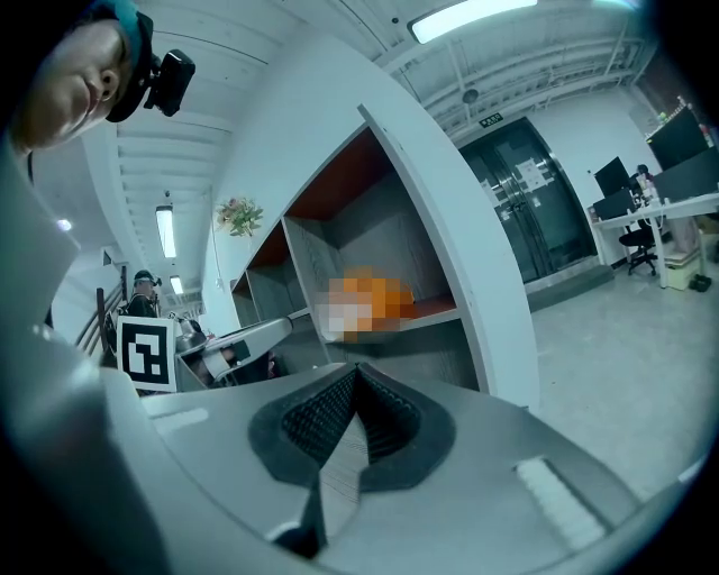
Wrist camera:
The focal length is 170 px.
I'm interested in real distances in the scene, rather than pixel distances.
As the crow flies, the spot at column 203, row 322 to the spot at column 233, row 262 is 118.2 centimeters.
Between the spot at column 203, row 322 and the spot at column 224, row 362, the object deeper in the scene is the spot at column 203, row 322.
The direct distance between the spot at column 425, row 145 and the spot at column 474, row 362 works out to 37.6 centimeters.
Between the spot at column 224, row 362 and the spot at column 217, row 192, the distance is 200.0 centimeters.
